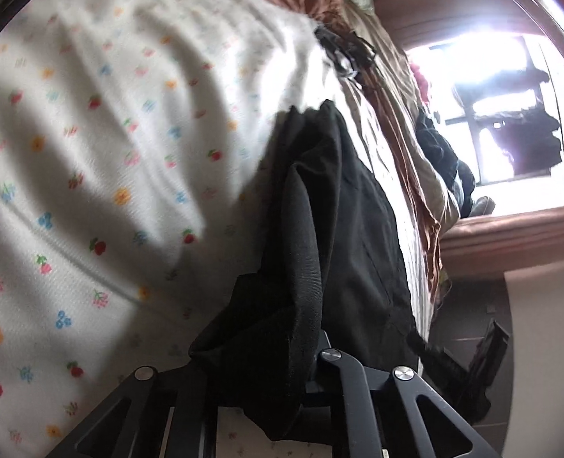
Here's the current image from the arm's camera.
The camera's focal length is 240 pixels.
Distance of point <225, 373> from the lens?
Somewhere near 69 millimetres.
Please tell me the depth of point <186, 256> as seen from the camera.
It's roughly 118 millimetres from the lens.
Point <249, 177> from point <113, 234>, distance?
Best guess: 98 millimetres.
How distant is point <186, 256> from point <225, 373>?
approx 68 millimetres
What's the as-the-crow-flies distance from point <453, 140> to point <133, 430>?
Straight line: 2974 millimetres.
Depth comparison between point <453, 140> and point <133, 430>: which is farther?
I think point <453, 140>.
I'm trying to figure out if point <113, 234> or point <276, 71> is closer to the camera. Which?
Point <113, 234> is nearer the lens.
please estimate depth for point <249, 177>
I'd estimate 162 millimetres.
